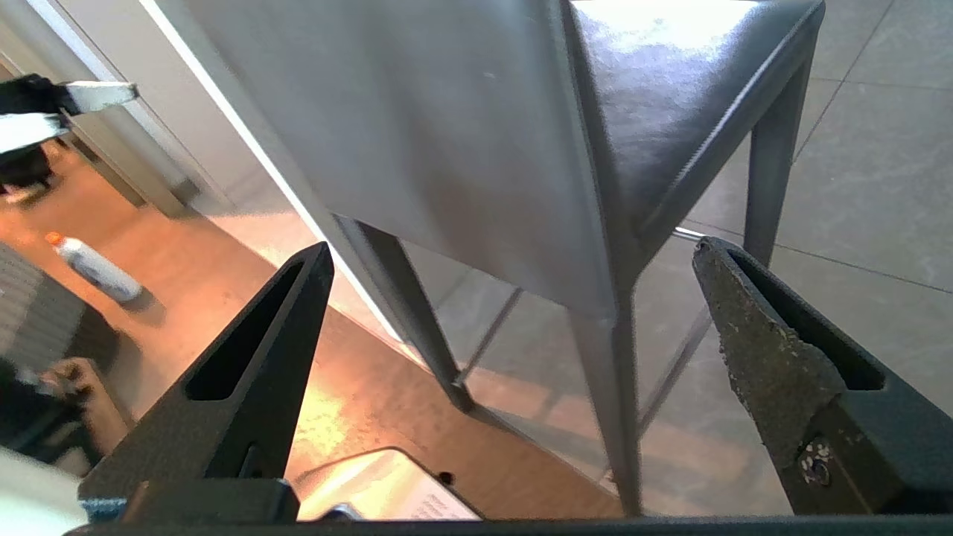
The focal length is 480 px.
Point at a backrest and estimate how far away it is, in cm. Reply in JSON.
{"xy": [412, 91], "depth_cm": 27.2}
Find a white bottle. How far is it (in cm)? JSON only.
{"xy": [100, 272], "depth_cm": 142.2}
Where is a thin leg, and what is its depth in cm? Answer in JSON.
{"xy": [776, 127], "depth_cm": 55.7}
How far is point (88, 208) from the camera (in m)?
2.064
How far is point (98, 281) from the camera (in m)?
1.430
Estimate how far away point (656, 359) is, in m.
0.871
